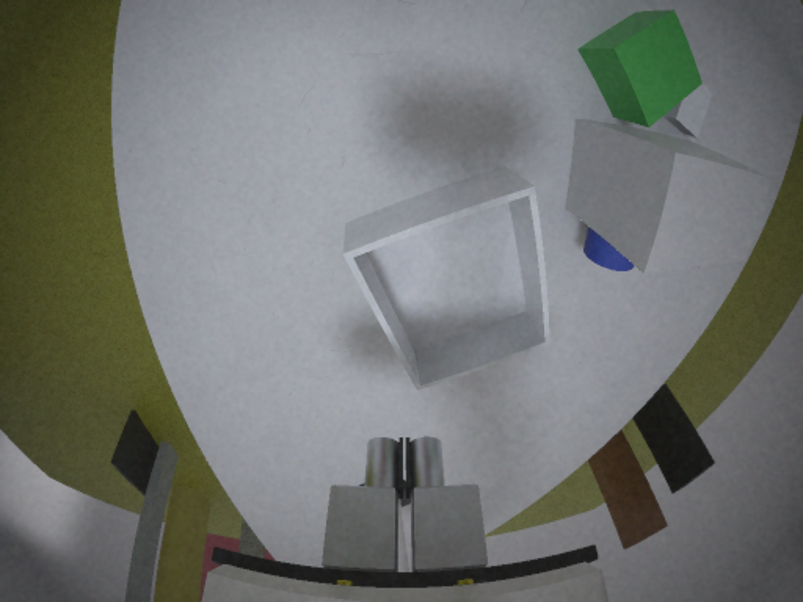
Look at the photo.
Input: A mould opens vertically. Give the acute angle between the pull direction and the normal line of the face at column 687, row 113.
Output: 1°
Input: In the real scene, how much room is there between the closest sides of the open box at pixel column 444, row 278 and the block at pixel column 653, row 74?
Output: 8.5 cm
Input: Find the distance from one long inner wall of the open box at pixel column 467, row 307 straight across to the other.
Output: 9.3 cm
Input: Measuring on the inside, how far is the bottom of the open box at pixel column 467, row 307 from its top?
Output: 3.5 cm
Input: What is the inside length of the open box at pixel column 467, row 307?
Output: 11.1 cm
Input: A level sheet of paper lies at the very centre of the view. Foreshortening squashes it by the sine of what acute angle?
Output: 53°
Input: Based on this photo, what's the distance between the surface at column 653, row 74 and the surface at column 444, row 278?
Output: 18.7 cm
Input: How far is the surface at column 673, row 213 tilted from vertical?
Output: 90°
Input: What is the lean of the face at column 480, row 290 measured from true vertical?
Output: 90°
